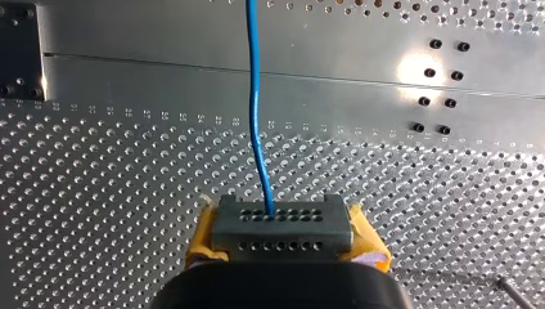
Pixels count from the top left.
> At what distance from the camera does the spot at (477, 206) appear?
A. 47 centimetres
B. 81 centimetres
C. 137 centimetres
A
> Distance of the spot at (427, 263) from camera < 30 centimetres?
A. No
B. Yes
A
> Which is more close to camera, the spot at (531, 258) or the spot at (532, 90)?
A. the spot at (531, 258)
B. the spot at (532, 90)
B
> From where this photo was taken, how far away is the spot at (25, 89)?
A. 66 centimetres
B. 42 centimetres
B
> How far away does the spot at (172, 104) sit from the point where this was shot?
A. 24 centimetres
B. 43 centimetres
C. 76 centimetres
B
> Estimate the camera's range to the spot at (354, 54).
A. 28 centimetres
B. 13 centimetres
C. 19 centimetres
D. 42 centimetres
D
